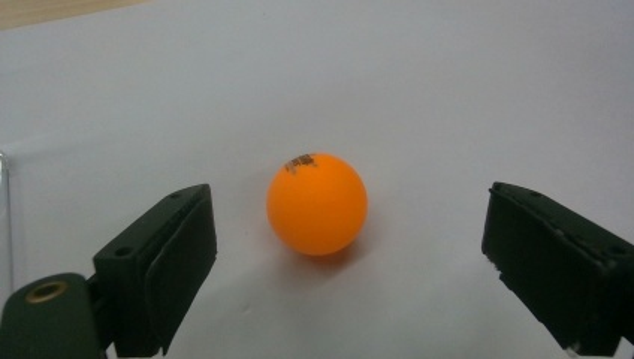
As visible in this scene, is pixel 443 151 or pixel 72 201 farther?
pixel 443 151

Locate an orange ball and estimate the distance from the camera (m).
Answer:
[317,204], 0.114 m

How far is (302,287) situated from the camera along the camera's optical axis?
0.132 metres

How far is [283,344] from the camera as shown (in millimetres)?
120

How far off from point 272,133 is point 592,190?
0.172m

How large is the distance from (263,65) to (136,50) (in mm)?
81

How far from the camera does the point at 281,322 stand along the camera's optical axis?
12.4 cm

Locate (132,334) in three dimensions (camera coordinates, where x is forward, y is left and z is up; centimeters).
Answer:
(6.5, 3.7, -3.1)

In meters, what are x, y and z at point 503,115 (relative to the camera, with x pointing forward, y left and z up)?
(0.196, -0.113, 0.039)

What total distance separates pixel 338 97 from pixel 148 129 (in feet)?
0.350

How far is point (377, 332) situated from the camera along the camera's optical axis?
0.125 metres

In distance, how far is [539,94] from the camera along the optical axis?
0.209m

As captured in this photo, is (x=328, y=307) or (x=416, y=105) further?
(x=416, y=105)

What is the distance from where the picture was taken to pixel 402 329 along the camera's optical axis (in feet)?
0.413

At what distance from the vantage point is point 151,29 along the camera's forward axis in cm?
21.7

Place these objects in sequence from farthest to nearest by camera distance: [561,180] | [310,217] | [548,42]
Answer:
[548,42] → [561,180] → [310,217]

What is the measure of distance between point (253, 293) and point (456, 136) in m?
0.137

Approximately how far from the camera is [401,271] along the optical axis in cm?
13.9
